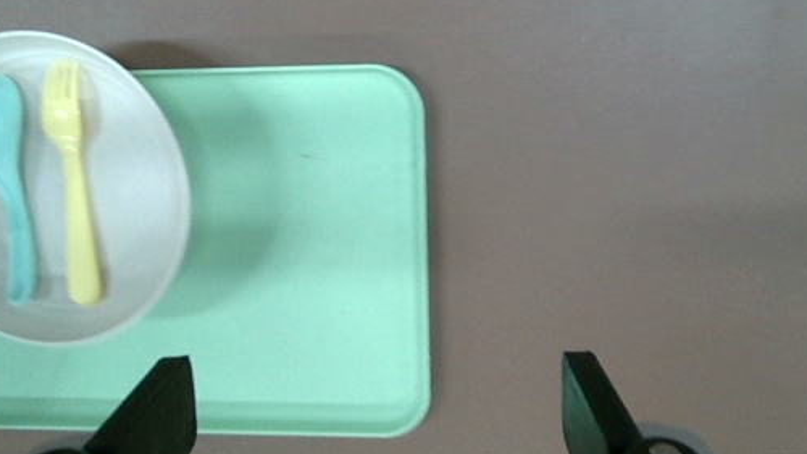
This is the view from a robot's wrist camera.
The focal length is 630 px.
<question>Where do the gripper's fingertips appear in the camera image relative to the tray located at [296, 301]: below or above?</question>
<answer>Below</answer>
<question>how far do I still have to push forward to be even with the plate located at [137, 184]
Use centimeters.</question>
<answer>26.9 cm</answer>
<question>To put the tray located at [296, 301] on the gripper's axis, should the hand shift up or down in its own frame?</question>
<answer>Down</answer>
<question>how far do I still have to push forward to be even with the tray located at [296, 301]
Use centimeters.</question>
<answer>27.1 cm</answer>
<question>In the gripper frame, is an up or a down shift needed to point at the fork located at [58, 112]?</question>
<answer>Up</answer>
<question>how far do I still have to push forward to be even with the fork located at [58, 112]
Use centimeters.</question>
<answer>25.8 cm</answer>
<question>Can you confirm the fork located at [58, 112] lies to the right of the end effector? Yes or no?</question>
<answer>No</answer>
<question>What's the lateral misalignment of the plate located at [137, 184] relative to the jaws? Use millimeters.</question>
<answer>182 mm left</answer>
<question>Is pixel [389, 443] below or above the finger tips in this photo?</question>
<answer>Below</answer>
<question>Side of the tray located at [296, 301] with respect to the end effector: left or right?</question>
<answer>Left</answer>
